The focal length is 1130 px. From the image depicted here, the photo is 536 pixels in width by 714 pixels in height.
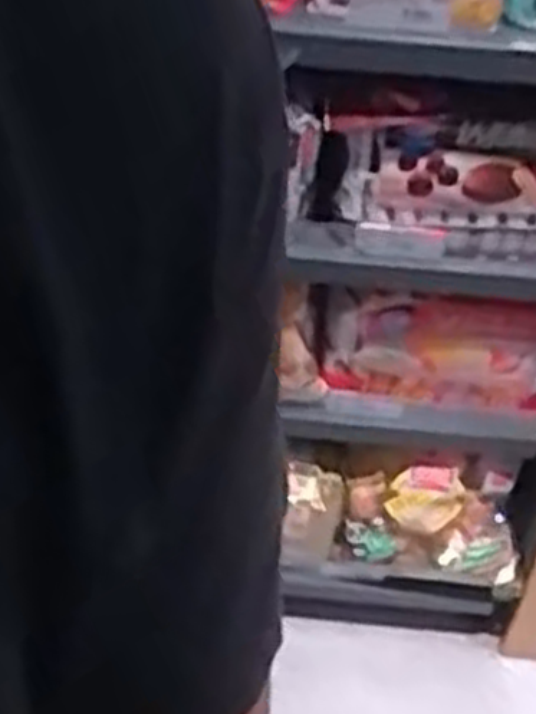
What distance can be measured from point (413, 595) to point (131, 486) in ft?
4.57

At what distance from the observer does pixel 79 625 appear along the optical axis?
0.33m

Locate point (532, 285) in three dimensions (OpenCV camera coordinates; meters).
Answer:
(0.299, -0.077, 1.324)

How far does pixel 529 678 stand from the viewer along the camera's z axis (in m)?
1.65

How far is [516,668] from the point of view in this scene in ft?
5.43

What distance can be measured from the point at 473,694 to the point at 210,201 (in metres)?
1.50

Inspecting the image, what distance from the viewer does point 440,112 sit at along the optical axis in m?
1.19

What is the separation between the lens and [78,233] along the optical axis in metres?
0.26

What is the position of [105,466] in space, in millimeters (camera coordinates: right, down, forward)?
(-42, 28, 289)

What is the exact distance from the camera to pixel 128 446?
289mm

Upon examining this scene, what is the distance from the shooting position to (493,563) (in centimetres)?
155.9

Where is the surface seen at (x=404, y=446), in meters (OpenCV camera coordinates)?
(0.184, 0.122, 1.536)

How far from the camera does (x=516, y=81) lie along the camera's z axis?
117.0cm

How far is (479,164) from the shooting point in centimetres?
123.0
